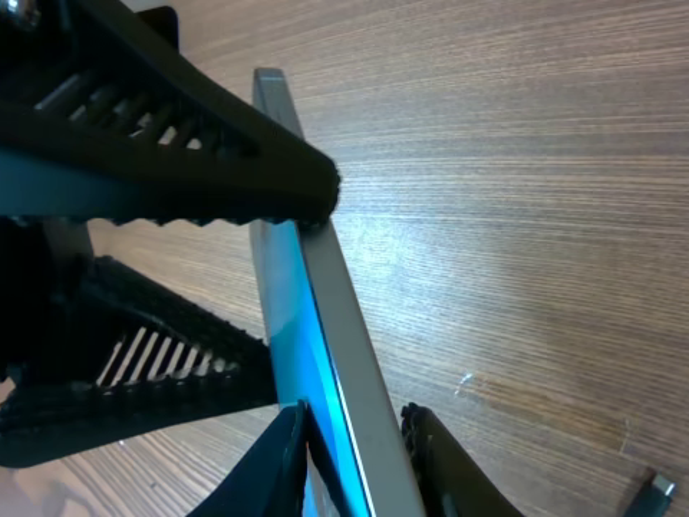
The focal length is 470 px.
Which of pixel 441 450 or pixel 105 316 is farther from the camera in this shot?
pixel 105 316

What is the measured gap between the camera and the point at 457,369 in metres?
0.285

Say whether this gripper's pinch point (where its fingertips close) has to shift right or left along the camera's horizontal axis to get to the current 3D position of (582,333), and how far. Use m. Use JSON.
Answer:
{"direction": "right", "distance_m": 0.127}

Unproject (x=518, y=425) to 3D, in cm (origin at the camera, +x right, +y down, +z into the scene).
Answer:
(9.8, 9.4, 25.7)

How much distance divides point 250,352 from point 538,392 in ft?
0.597

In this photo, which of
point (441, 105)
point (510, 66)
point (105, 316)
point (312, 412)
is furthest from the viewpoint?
point (441, 105)

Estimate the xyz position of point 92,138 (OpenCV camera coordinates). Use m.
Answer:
(-0.038, -0.018, 0.072)

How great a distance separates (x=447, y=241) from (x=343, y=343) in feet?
0.809

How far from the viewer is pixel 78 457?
49.9 centimetres

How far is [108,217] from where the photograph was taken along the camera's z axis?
76mm

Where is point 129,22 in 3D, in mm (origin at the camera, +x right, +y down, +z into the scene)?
(-42, -47, 92)

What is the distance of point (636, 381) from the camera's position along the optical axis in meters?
0.230

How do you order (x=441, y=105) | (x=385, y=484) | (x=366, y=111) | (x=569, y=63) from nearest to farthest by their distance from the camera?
1. (x=385, y=484)
2. (x=569, y=63)
3. (x=441, y=105)
4. (x=366, y=111)

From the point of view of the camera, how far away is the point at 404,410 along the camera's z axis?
0.321 ft

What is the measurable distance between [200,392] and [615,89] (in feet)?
0.922

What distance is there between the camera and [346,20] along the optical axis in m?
0.423

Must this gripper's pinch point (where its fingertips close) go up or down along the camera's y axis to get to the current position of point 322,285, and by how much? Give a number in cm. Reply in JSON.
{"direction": "up", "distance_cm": 3.0}

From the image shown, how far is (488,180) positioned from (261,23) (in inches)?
13.17

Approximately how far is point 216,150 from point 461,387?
235mm

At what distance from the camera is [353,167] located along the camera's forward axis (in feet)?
1.228

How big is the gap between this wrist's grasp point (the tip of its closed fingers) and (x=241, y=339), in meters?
0.064

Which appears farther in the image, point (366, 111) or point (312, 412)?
point (366, 111)

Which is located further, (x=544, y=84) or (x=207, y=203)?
(x=544, y=84)

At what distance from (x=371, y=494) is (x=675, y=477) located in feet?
0.738

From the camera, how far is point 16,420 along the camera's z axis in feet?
0.407

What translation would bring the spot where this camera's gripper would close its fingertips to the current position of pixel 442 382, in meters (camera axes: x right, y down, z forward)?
(0.059, 0.043, 0.193)

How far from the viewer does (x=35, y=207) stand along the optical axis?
0.071m
